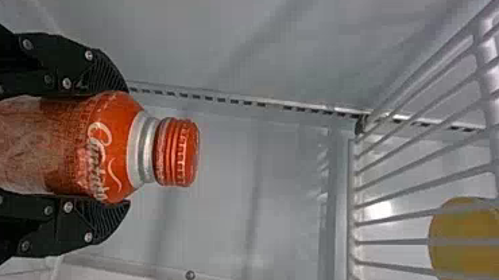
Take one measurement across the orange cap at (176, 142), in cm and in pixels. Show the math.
True span ≈ 3.7 cm
Endpoints: (173, 184), (178, 118)
Span in the image = √((178 − 173)² + (184 − 118)²) = 66 px
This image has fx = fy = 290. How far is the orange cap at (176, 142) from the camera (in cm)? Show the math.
Distance = focal length × true span ÷ span in the image = 290 × 3.7 ÷ 66 = 16.3 cm
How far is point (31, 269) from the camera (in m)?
0.27
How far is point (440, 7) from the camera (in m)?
0.17
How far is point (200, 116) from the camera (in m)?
0.34
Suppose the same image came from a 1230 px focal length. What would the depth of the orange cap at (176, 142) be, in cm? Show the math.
Distance = focal length × true span ÷ span in the image = 1230 × 3.7 ÷ 66 = 69.0 cm
